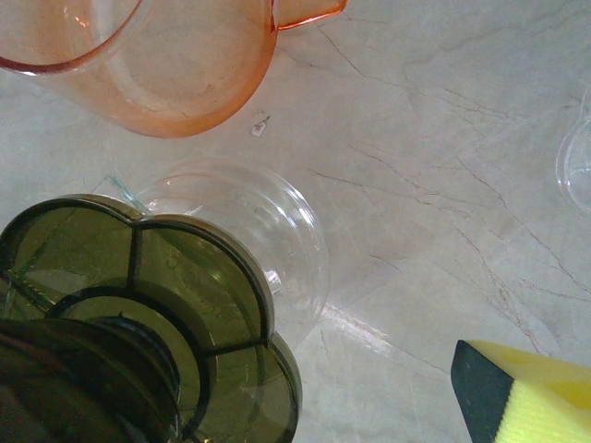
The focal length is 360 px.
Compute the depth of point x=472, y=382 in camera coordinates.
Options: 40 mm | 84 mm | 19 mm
84 mm
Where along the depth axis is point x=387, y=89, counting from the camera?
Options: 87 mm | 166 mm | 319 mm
166 mm
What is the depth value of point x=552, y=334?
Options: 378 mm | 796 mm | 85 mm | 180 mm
180 mm
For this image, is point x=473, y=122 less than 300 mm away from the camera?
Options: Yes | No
Yes
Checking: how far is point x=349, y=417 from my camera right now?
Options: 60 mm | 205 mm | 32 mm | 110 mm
205 mm
